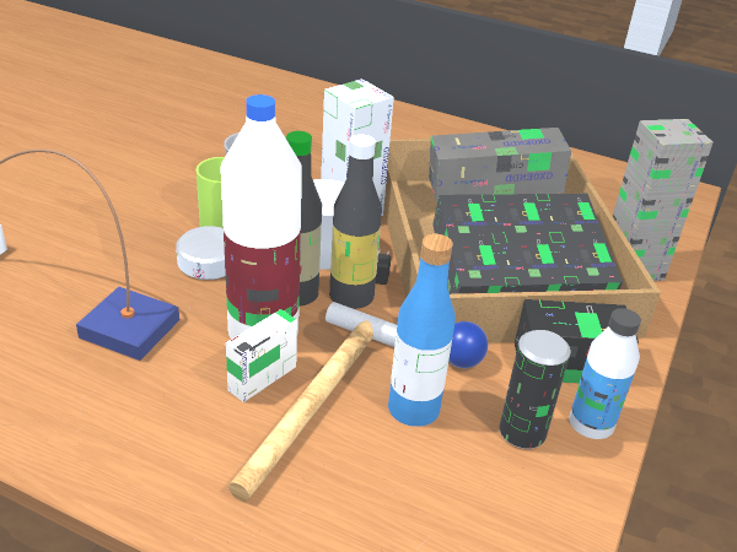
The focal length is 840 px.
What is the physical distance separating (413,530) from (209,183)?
56.5 cm

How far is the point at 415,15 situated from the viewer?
1537 mm

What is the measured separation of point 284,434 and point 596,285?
455mm

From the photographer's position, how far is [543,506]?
869 millimetres

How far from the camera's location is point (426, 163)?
1353 millimetres

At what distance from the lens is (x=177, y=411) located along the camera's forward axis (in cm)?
93.9

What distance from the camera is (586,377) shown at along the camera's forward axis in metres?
0.916

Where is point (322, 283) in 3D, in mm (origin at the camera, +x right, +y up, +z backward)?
(-62, -11, -1141)

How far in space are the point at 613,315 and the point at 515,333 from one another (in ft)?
0.663

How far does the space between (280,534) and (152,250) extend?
19.88 inches

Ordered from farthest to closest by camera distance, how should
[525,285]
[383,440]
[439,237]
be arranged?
1. [525,285]
2. [383,440]
3. [439,237]

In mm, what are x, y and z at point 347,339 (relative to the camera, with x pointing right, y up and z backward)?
(-26, -77, -1022)

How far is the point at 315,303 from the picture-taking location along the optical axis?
110.7cm

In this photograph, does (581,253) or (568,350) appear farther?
(581,253)

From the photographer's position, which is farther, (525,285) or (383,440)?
(525,285)

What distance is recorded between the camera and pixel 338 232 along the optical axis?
1.042 meters

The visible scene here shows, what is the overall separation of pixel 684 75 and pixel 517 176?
0.385 meters

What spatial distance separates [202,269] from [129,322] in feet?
0.450

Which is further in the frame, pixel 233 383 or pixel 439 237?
pixel 233 383

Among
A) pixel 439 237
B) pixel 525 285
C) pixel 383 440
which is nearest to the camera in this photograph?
pixel 439 237

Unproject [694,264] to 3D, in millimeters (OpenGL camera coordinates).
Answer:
(478, 17, -1238)

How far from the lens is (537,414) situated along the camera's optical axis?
2.925 ft

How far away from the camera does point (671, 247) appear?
116.3cm
